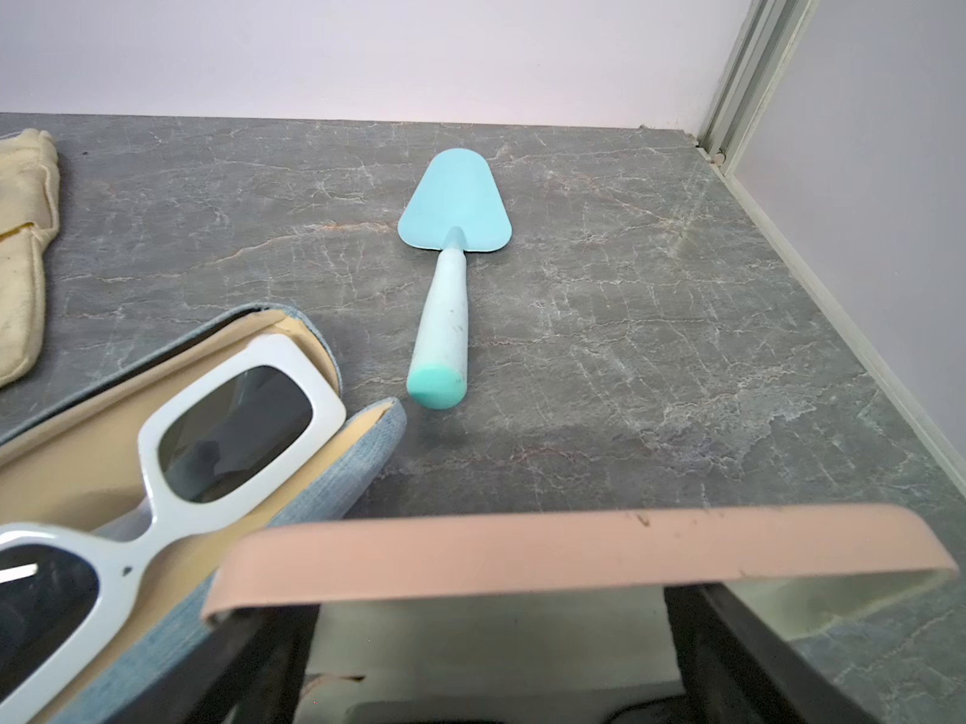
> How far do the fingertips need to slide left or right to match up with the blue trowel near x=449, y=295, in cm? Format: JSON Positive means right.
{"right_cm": -2.1}
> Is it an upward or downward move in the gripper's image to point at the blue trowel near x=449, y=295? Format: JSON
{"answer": "up"}
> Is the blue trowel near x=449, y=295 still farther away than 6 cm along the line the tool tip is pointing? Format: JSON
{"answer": true}
